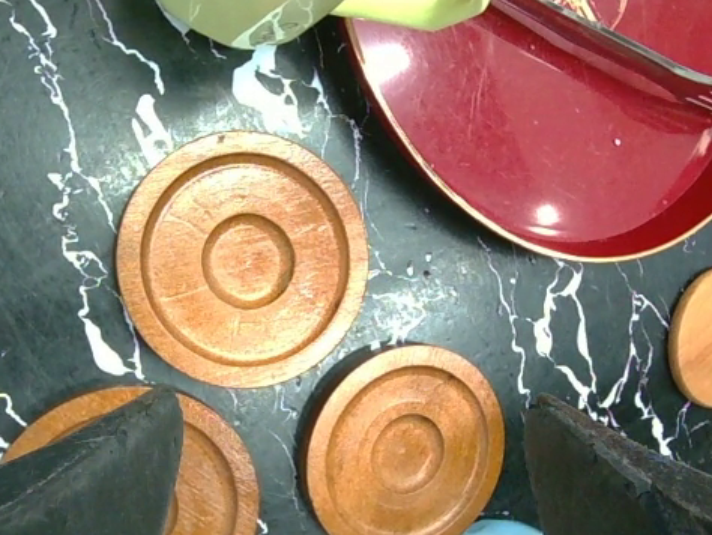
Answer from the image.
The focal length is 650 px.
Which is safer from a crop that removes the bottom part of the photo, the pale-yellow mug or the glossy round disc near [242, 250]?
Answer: the pale-yellow mug
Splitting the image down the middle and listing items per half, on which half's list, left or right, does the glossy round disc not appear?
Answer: right
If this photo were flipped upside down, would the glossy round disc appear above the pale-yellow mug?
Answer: yes
